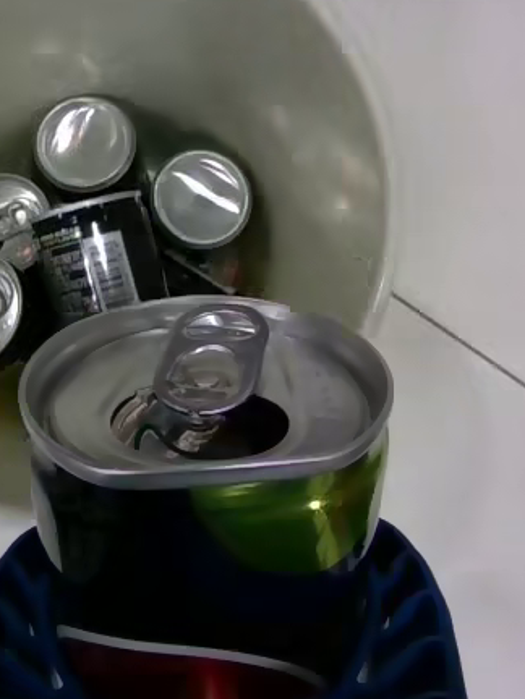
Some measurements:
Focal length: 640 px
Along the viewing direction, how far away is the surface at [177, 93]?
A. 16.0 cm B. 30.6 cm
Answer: B
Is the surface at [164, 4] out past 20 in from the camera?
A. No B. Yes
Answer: A
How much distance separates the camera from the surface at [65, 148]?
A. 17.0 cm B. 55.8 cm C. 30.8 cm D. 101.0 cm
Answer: C
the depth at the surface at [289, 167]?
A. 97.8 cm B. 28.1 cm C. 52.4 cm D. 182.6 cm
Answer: B
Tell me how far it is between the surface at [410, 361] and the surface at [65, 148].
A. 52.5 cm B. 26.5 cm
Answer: B
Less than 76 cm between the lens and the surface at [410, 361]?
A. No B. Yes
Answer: B
